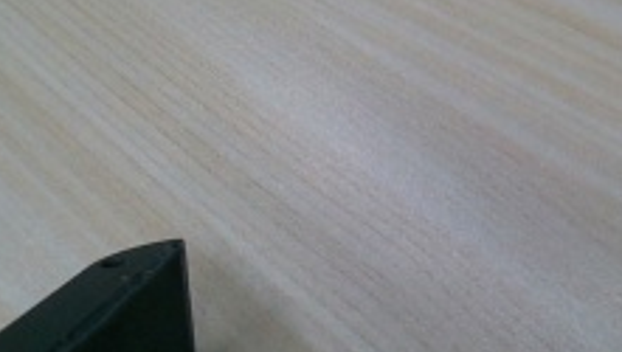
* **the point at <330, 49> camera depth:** 13.5 cm
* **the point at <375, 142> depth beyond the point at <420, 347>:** 2.2 cm
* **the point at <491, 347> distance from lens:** 9.8 cm
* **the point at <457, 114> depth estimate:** 12.2 cm
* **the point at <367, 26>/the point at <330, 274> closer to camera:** the point at <330, 274>
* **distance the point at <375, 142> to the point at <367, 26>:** 3.0 cm
